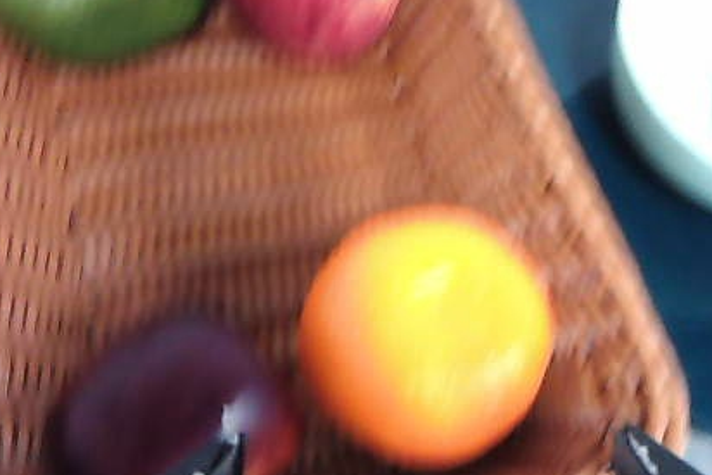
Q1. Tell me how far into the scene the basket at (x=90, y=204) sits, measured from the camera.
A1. I'd estimate 11.0 inches.

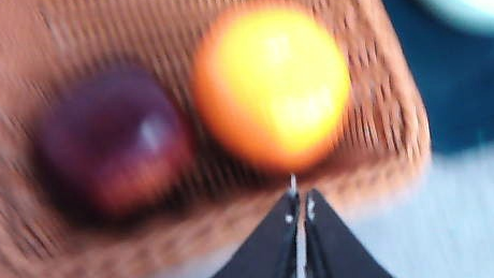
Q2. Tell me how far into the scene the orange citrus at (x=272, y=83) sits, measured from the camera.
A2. I'd estimate 8.6 inches.

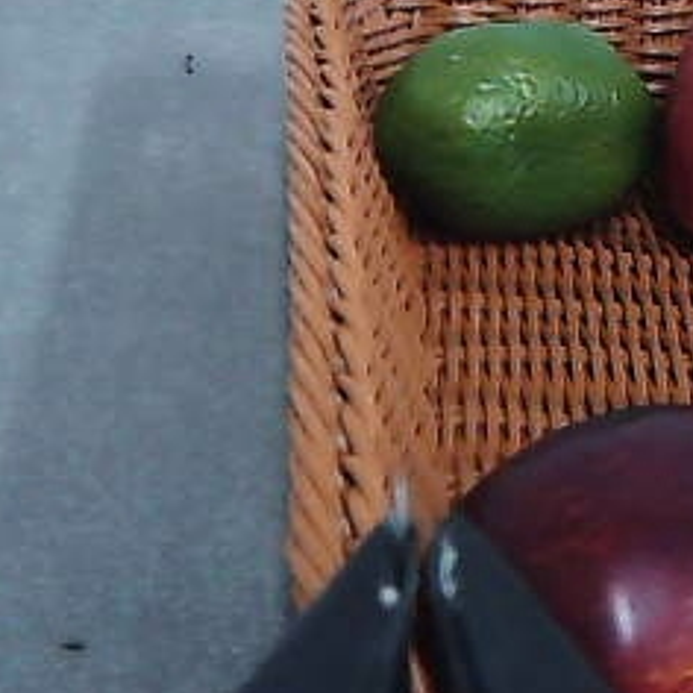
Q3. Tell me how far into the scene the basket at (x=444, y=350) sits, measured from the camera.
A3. I'd estimate 12.8 inches.

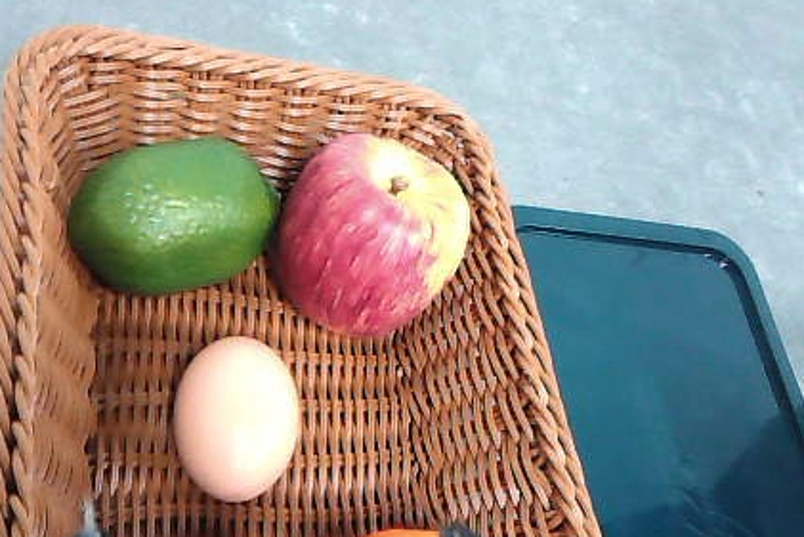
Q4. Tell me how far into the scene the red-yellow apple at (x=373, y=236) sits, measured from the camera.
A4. I'd estimate 12.1 inches.

